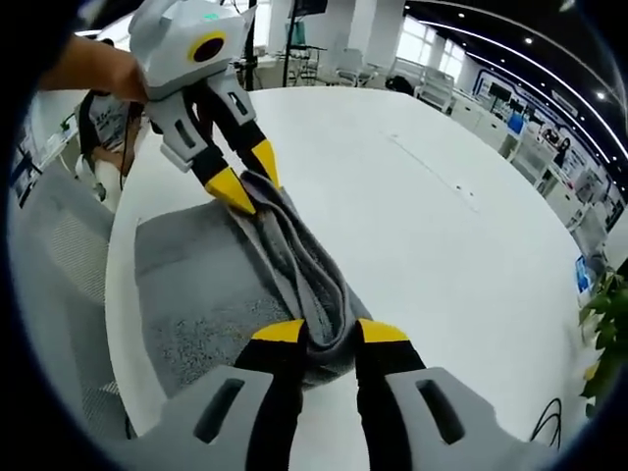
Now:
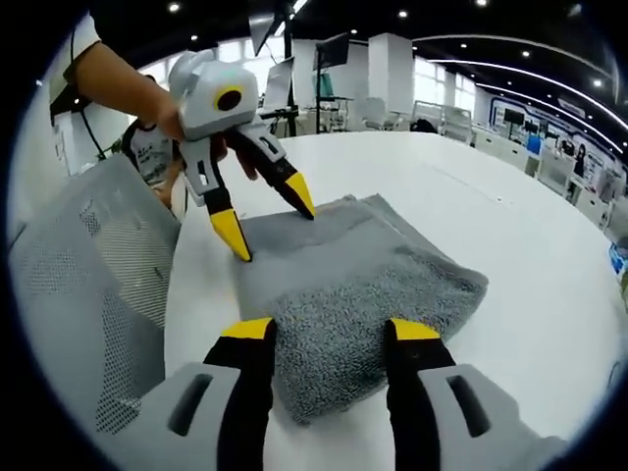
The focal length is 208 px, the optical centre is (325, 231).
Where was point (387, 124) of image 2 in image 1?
[362, 76]
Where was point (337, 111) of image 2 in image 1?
[307, 59]
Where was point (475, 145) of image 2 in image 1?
[452, 111]
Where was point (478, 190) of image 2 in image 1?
[437, 172]
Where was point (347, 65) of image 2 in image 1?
[326, 14]
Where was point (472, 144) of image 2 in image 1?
[449, 109]
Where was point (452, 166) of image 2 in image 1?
[415, 136]
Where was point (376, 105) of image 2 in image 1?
[353, 57]
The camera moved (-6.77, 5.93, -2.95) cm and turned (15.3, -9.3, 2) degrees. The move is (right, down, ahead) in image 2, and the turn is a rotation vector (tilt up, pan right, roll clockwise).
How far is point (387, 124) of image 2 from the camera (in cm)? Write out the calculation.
Match in image 1: (362, 76)
Lens distortion: too large to triangulate
Estimated depth ≈ 327.1 cm
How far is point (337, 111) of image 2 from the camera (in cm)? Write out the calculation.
Match in image 1: (307, 59)
Lens distortion: too large to triangulate
Estimated depth ≈ 218.5 cm
